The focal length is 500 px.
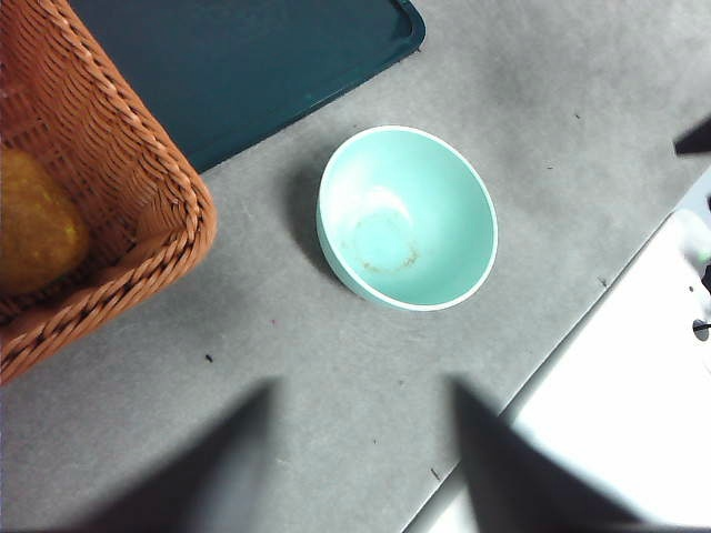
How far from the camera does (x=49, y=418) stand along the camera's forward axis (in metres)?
0.256

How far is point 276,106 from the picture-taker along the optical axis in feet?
1.159

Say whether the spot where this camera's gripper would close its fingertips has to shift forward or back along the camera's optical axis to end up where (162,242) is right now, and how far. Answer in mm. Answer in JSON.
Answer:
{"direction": "forward", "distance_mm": 131}

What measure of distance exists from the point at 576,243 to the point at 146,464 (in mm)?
356

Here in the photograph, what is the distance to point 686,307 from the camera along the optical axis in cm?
44.9

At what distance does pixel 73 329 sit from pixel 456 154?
24.9 centimetres

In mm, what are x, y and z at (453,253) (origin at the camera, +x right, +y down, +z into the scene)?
(62, -9, 349)

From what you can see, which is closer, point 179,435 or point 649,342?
point 179,435

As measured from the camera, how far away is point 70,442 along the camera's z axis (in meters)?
0.257

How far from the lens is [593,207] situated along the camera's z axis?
44.6 centimetres

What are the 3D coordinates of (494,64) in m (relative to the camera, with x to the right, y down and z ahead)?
(0.117, -0.181, 0.452)

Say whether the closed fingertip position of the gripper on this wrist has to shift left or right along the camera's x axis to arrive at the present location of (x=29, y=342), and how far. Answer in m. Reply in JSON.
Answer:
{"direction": "left", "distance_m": 0.140}

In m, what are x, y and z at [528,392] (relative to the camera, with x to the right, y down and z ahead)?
(0.119, 0.091, 0.367)

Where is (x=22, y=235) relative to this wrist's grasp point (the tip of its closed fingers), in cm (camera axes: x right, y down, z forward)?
(-15.4, -4.4, 10.5)

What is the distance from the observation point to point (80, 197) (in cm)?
28.5

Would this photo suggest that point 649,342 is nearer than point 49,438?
No

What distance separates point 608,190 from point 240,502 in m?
0.457

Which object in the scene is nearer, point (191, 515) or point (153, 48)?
point (191, 515)

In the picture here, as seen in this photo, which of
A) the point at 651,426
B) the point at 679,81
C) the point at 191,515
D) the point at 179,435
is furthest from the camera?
the point at 679,81

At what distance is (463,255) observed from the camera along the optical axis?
343mm

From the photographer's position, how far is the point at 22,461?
0.247 metres

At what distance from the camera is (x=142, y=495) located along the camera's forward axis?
7.3 centimetres

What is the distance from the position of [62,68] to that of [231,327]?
164 mm

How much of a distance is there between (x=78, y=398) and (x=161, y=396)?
1.58 inches

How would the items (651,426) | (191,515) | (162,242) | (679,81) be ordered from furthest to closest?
(679,81) > (651,426) > (162,242) > (191,515)

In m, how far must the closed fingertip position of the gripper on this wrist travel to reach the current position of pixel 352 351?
0.205

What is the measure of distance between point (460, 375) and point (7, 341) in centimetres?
26.0
